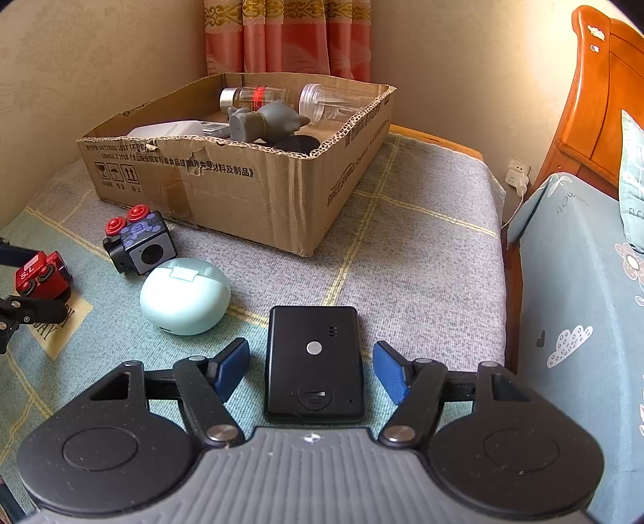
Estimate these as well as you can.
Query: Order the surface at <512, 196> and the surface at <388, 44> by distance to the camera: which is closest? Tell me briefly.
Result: The surface at <388, 44> is the nearer one.
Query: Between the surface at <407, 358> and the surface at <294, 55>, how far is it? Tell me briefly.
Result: My estimate is 717 millimeters.
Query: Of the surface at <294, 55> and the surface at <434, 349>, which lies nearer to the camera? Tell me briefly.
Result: It looks like the surface at <434, 349> is nearer.
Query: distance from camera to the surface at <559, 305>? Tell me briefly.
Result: Close to 486 millimeters.
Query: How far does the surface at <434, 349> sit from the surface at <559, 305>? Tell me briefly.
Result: About 566 millimeters apart.
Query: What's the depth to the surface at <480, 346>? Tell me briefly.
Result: Close to 165 millimeters.
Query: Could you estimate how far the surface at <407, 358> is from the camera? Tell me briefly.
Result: It's about 160 millimeters away.
